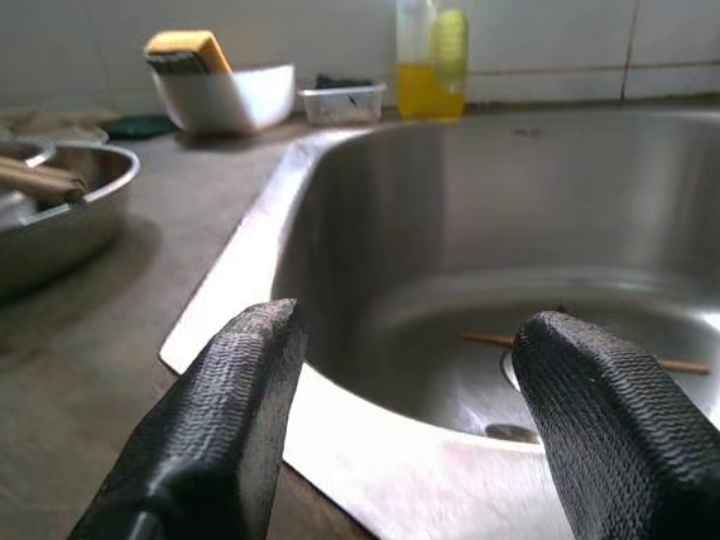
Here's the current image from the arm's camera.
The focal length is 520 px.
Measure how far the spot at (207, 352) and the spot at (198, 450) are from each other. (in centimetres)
About 2.0 centimetres

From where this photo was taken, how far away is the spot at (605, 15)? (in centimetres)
About 52.9 centimetres

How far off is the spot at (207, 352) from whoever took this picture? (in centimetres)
About 7.7 centimetres

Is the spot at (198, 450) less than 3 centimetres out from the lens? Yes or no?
No

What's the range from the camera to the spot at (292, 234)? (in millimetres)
About 263 millimetres

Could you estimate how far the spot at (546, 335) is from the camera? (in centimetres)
About 9.3 centimetres

